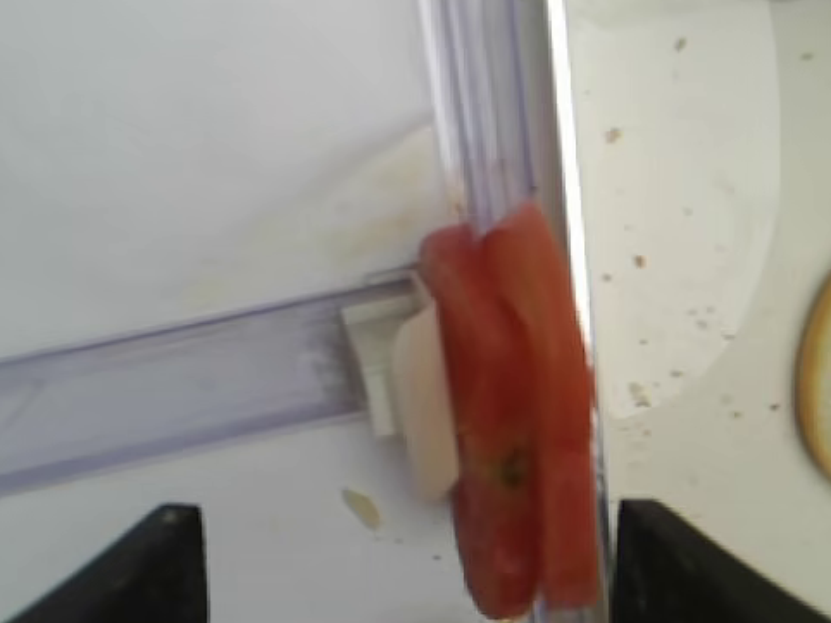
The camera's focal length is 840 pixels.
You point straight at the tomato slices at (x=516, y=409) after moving 2.1 cm to the right and 0.1 cm up.
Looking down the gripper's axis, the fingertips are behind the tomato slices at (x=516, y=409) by 5.0 cm.
